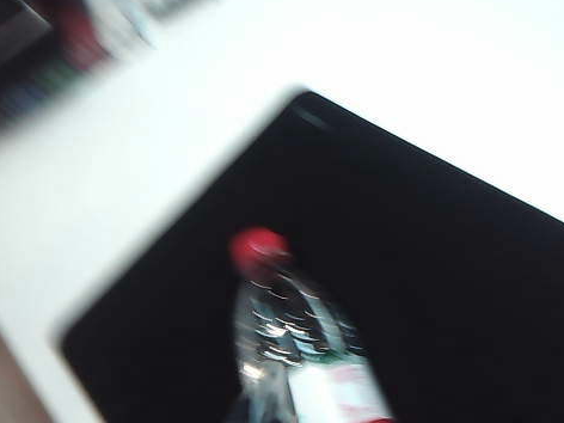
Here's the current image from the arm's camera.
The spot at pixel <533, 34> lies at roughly 15.5 inches from the camera.
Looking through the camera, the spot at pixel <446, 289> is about 12.9 inches away.
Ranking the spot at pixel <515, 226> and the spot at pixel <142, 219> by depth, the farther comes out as the spot at pixel <142, 219>.
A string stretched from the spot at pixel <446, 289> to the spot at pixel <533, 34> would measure 8.3 inches.
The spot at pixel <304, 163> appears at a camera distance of 16.6 inches.
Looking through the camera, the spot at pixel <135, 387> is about 15.3 inches away.
